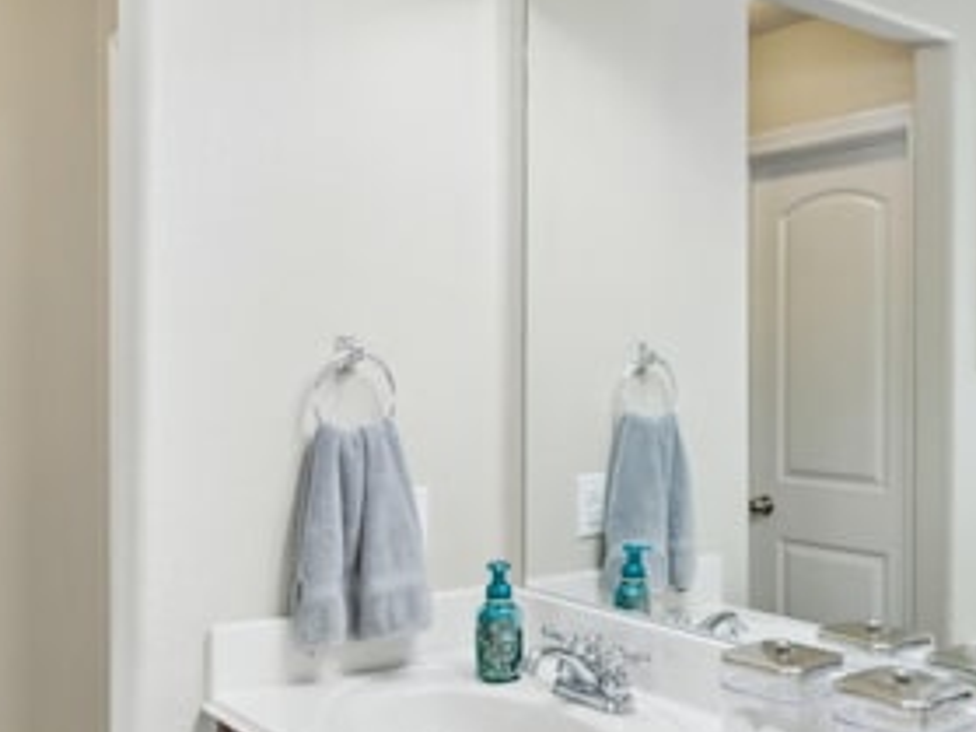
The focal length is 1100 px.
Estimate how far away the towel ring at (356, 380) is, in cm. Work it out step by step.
Endpoints: (306, 395), (398, 395)
True size ≈ 14.9 cm
Size in the image = 398 - 306 = 92 px
Distance from the camera = focal length × true size / size in the image = 1100 × 14.9 / 92 = 178.2 cm
